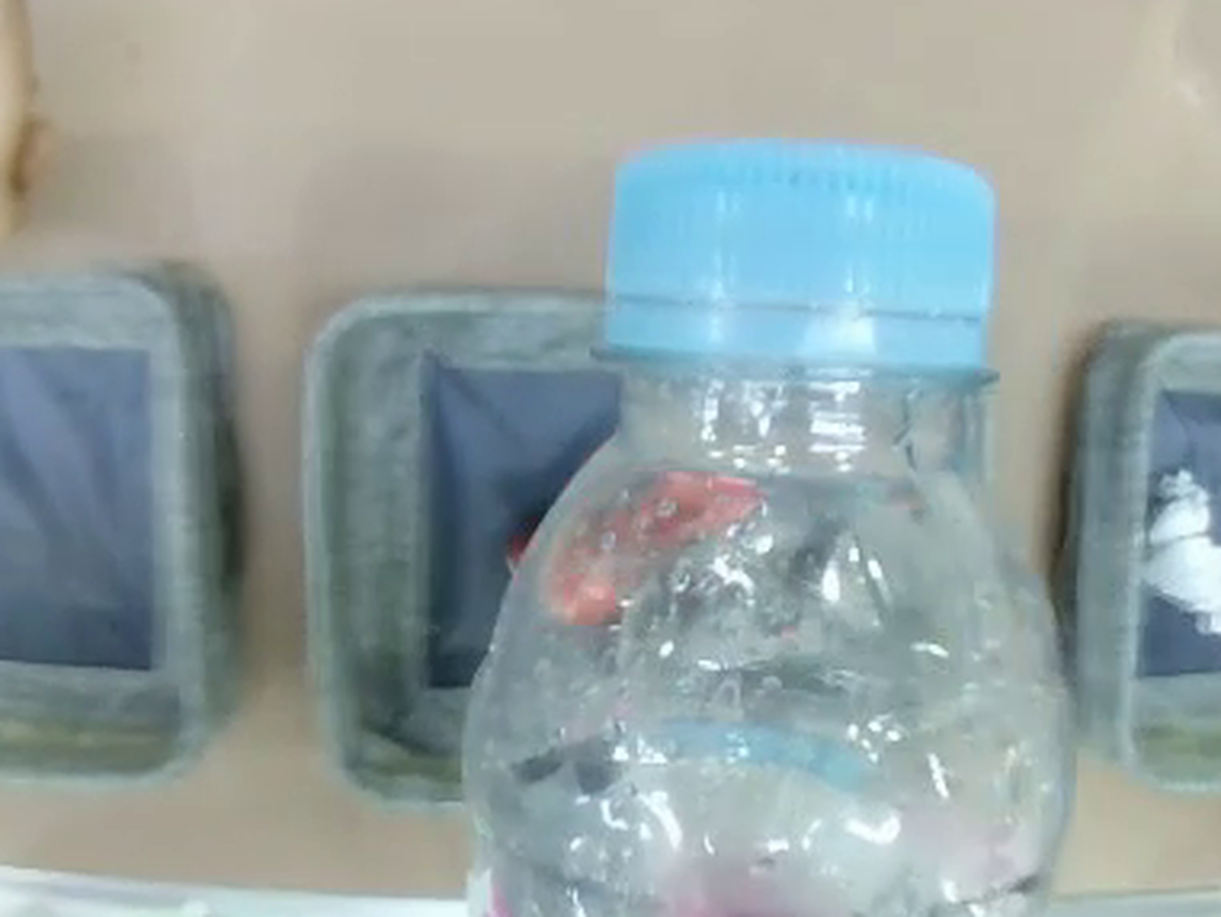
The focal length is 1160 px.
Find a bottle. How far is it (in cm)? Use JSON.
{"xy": [770, 764], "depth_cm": 8.9}
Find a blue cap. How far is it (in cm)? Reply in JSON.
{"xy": [754, 251], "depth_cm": 8.9}
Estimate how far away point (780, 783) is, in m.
0.089
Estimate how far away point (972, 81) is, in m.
0.523
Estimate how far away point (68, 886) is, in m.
0.711
